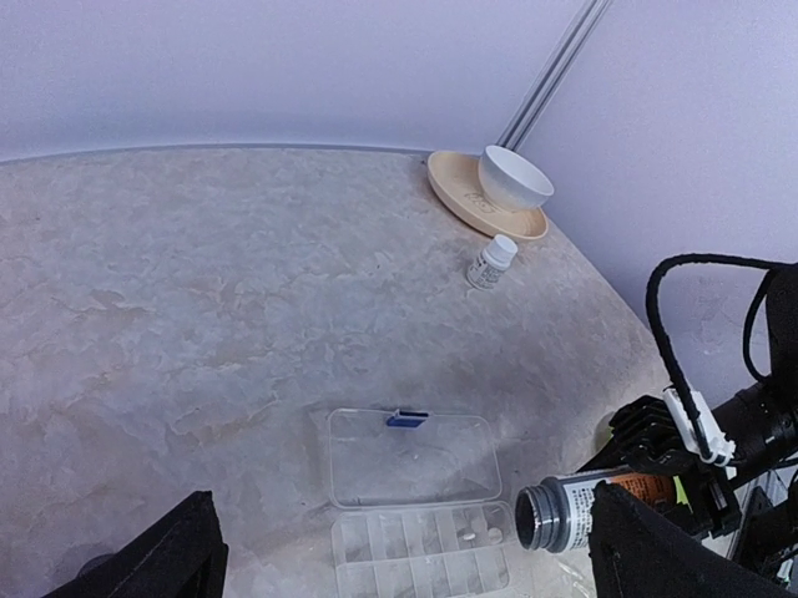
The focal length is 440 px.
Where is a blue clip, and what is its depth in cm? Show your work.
Location: (403, 417)
Edges: (389, 417), (425, 420)
Apparent size = sqrt((425 - 389)^2 + (420 - 417)^2) = 36 px
Actual size ≈ 2.6 cm
Distance from the camera = focal length * actual size / apparent size = 440 * 2.6 / 36 = 31.8 cm
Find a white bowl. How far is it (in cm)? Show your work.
Location: (514, 183)
Edges: (478, 161), (543, 204)
Apparent size = sqrt((543 - 478)^2 + (204 - 161)^2) = 78 px
Actual size ≈ 11.0 cm
Distance from the camera = focal length * actual size / apparent size = 440 * 11.0 / 78 = 62.1 cm
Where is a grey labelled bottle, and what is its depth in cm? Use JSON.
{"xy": [552, 510], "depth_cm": 23.2}
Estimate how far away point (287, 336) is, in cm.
33.0
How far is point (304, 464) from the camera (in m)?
0.267
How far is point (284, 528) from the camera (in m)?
0.231
